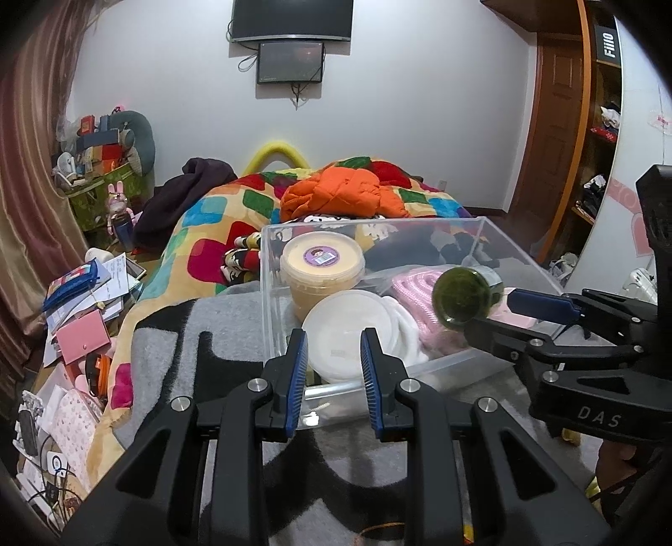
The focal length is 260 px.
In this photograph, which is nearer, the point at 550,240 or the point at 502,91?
the point at 550,240

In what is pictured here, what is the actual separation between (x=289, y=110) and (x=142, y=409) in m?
1.718

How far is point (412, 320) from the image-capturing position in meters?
0.189

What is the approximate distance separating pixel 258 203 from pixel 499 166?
225.2 centimetres

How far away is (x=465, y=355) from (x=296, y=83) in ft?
5.672

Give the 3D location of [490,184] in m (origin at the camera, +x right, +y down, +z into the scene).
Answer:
(1.467, -0.826, 2.046)

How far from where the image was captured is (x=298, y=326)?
0.227 meters

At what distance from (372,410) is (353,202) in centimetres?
42.2

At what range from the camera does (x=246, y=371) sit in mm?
188

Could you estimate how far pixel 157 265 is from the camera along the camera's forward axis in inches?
28.59

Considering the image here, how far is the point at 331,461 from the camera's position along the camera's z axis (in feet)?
0.454

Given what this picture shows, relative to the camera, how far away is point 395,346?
15.2cm

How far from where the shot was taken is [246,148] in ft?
4.937

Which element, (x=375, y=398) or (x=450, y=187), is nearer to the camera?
(x=375, y=398)

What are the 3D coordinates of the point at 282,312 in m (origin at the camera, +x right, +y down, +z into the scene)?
(-0.051, 0.039, 0.240)

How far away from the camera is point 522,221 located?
6.379ft

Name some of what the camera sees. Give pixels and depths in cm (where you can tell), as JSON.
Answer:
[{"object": "white lidded container", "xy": [348, 332], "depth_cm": 16.0}, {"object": "orange jacket", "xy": [336, 193], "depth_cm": 45.4}, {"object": "yellow tub", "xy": [321, 269], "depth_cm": 19.8}, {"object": "clear plastic box", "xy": [269, 294]}, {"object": "patchwork quilt", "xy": [218, 218], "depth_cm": 67.0}, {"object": "wooden door", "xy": [554, 126]}]

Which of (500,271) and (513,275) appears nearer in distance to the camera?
(513,275)
